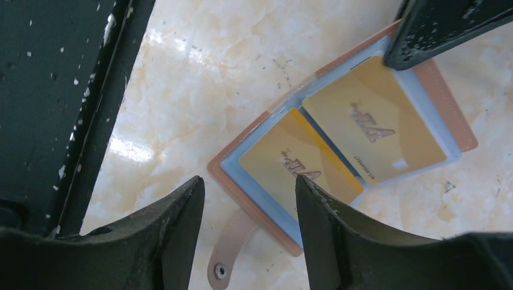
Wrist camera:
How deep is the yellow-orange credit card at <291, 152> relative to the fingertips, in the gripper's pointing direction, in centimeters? 2.6 centimeters
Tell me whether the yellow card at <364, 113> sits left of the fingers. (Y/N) N
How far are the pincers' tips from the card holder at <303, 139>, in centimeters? 4.6 centimeters
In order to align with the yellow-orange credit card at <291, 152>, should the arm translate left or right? right
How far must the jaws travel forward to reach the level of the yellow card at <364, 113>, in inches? 1.5 inches
